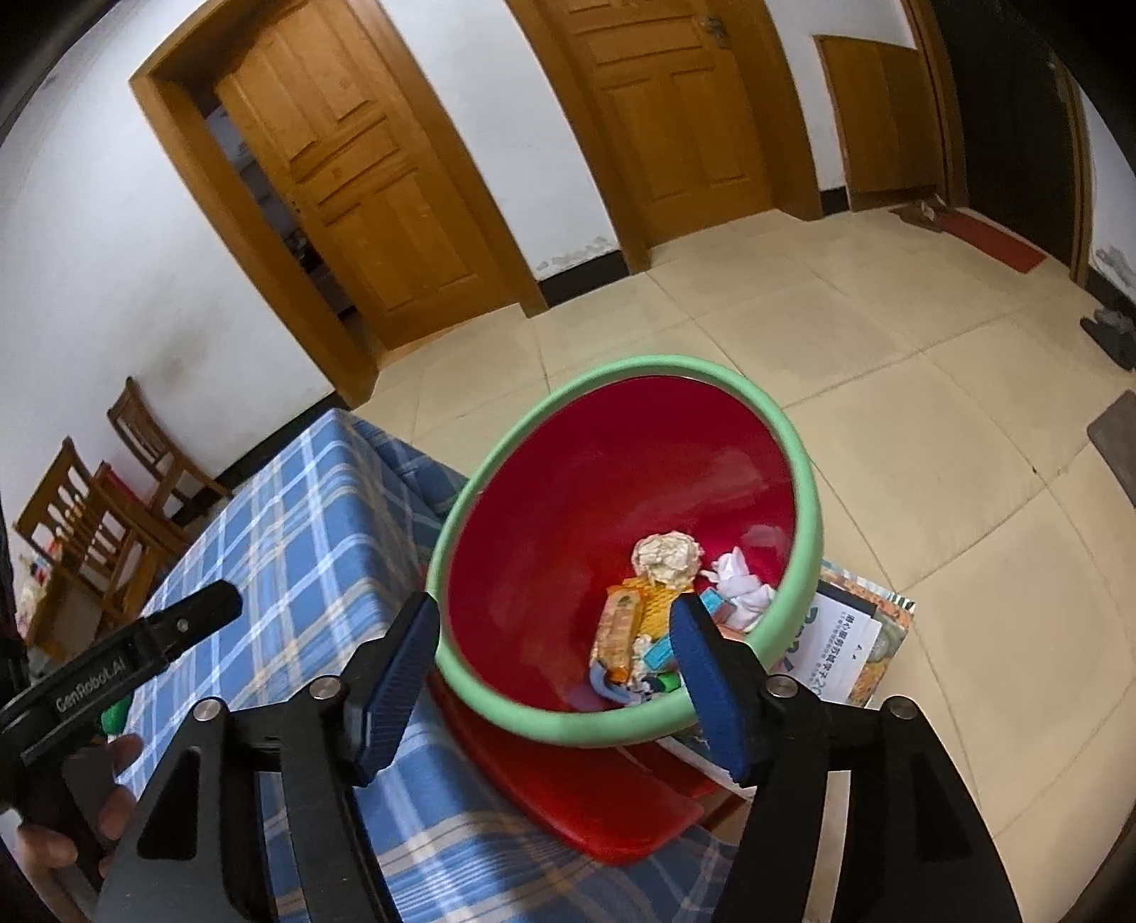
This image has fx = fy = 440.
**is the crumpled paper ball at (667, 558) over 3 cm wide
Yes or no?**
Yes

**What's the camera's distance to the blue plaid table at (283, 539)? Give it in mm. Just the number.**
316

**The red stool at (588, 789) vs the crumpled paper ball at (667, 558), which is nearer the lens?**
red stool

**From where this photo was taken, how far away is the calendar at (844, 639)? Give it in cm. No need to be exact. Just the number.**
33

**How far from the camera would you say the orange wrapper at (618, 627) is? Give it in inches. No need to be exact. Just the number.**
16

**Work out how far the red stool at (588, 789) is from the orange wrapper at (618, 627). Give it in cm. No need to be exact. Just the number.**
20

